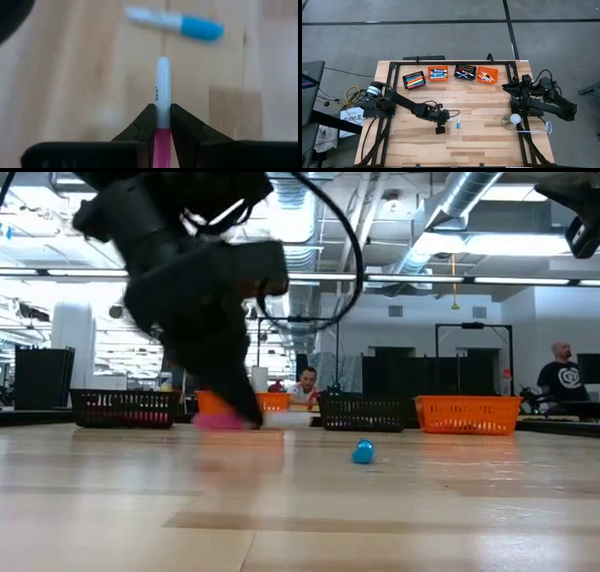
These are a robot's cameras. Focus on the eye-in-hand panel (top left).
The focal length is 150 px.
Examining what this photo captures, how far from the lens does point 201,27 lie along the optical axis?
12.9cm

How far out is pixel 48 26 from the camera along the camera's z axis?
13.8 cm

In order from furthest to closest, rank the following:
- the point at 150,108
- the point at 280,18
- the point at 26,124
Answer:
the point at 280,18
the point at 26,124
the point at 150,108

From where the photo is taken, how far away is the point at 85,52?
0.440ft

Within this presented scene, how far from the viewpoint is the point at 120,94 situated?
127 mm

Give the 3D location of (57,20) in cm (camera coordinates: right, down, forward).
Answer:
(-8.6, -6.1, 14.0)

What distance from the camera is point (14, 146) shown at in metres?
0.118

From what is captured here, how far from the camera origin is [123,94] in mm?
127

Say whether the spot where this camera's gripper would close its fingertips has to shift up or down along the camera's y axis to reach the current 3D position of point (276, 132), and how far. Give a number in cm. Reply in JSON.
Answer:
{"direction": "down", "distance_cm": 2.0}

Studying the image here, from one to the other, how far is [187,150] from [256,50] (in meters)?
0.120

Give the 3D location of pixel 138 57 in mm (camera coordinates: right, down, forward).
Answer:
(-11, -25, 134)

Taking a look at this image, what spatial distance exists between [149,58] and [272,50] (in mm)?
113

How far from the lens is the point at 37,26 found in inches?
5.45

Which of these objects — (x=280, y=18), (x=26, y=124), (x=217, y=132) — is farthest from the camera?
(x=280, y=18)

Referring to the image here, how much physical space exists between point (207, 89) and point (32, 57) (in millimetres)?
157

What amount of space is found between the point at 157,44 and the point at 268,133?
119 mm

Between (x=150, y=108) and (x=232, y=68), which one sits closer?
(x=150, y=108)

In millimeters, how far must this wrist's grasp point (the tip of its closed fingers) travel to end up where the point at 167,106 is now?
6

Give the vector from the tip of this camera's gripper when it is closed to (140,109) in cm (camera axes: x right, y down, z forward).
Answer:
(-1.8, 0.1, 1.5)

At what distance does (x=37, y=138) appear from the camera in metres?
0.119

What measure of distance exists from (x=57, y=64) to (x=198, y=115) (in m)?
0.128

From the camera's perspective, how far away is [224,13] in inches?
5.64

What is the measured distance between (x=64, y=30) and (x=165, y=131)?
12.6 cm

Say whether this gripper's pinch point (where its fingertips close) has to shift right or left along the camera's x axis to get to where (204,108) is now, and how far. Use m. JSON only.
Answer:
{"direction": "right", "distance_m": 0.035}

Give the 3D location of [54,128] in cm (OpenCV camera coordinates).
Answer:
(-7.7, 3.5, 12.1)

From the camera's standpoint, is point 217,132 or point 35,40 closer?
point 217,132

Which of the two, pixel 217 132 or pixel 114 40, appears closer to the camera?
pixel 217 132
